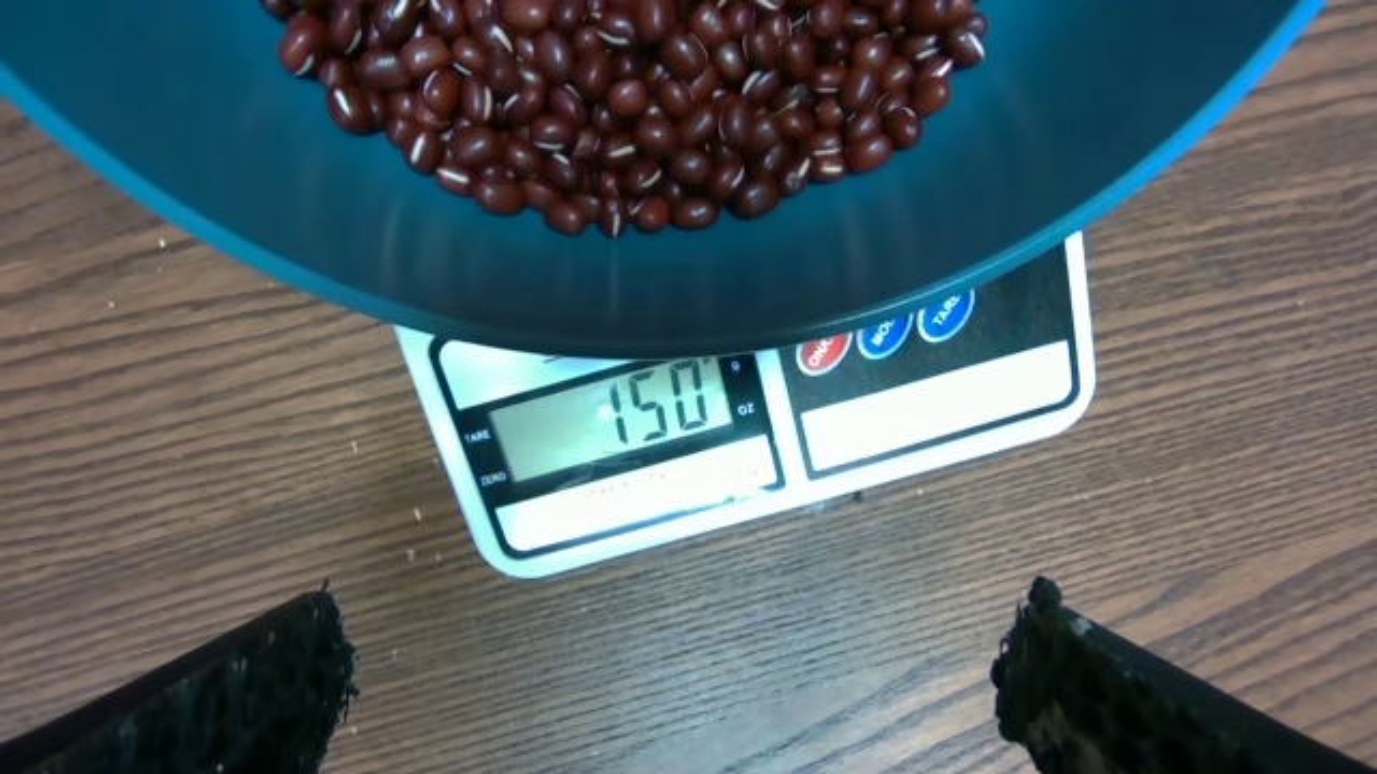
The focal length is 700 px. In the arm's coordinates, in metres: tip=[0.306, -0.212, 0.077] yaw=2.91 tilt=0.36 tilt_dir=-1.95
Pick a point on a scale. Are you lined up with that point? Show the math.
Scale: pixel (614, 454)
Spot straight below the gripper: (669, 503)
Error right in the picture: about -0.013 m
Error up in the picture: about 0.012 m
Picture right, in the arm's axes = (cos(yaw), sin(yaw)) = (cos(2.91), sin(2.91)) = (-0.973, 0.230)
Picture up, in the arm's axes = (-sin(yaw), cos(yaw)) = (-0.230, -0.973)
Move = error right * picture right + error up * picture up = -0.013 * (-0.973, 0.230) + 0.012 * (-0.230, -0.973) = (0.010, -0.015) m
New position = tip + move = (0.306, -0.212) + (0.010, -0.015) = (0.316, -0.227) m
Length of the move = sqrt(0.010^2 + (-0.015)^2) = 0.018 m
Lined up (within 0.02 m)? 0.018 < 0.02, so yes
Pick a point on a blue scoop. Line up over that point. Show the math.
Blue scoop: pixel (151, 78)
Spot straight below the gripper: (669, 503)
Error right in the picture: about -0.065 m
Error up in the picture: about 0.071 m
Picture right, in the arm's axes = (cos(yaw), sin(yaw)) = (cos(2.91), sin(2.91)) = (-0.973, 0.230)
Picture up, in the arm's axes = (-sin(yaw), cos(yaw)) = (-0.230, -0.973)
Move = error right * picture right + error up * picture up = -0.065 * (-0.973, 0.230) + 0.071 * (-0.230, -0.973) = (0.047, -0.084) m
New position = tip + move = (0.306, -0.212) + (0.047, -0.084) = (0.353, -0.296) m
Length of the move = sqrt(0.047^2 + (-0.084)^2) = 0.096 m
Lined up before the move (within 0.02 m)? 0.096 >= 0.02, so no
